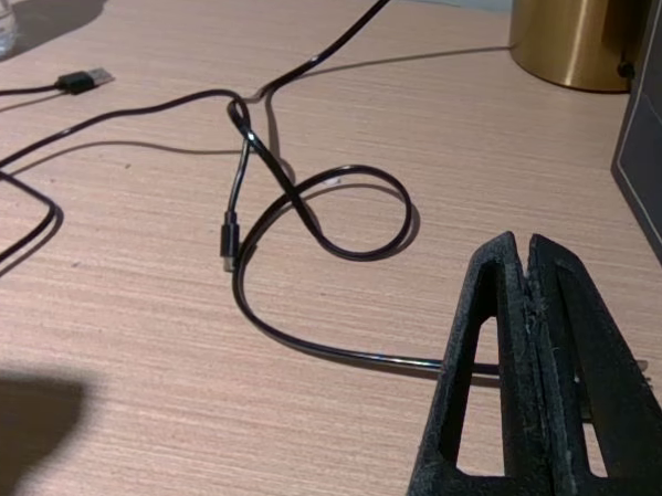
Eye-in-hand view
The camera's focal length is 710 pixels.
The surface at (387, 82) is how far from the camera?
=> Around 492 millimeters.
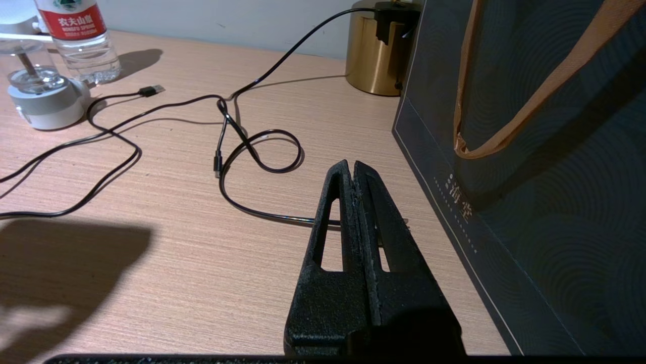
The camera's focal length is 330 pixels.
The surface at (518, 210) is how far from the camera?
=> Around 214 millimeters.
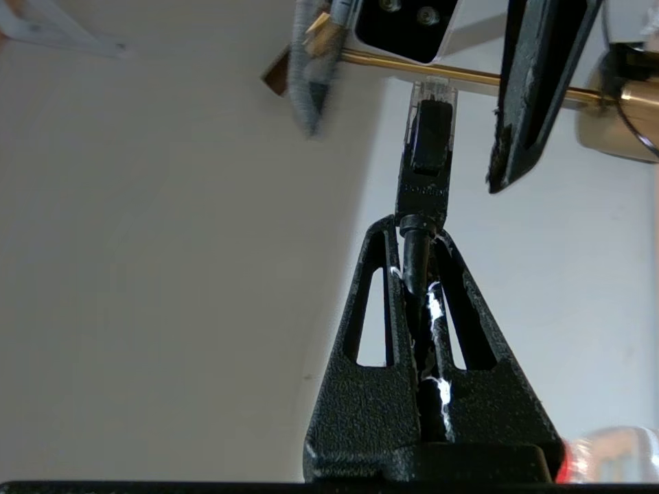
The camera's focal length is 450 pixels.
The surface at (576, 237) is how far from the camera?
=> Around 515 millimeters.
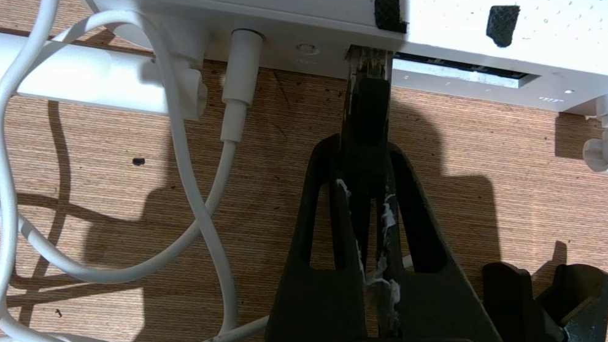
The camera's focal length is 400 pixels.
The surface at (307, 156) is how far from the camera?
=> Around 133 millimeters.
